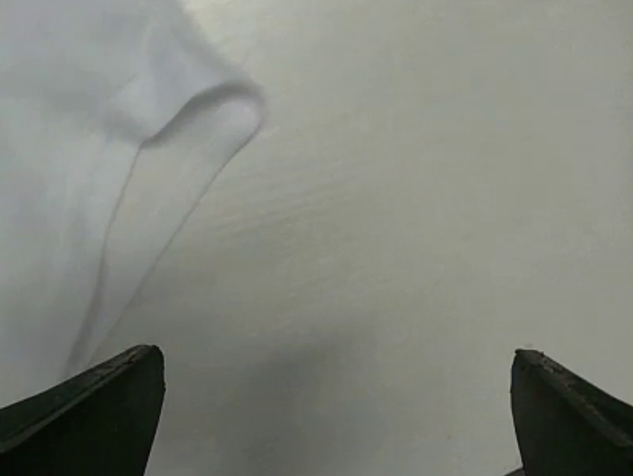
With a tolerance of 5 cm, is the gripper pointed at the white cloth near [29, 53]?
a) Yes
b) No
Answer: b
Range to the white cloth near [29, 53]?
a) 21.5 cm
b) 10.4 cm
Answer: a
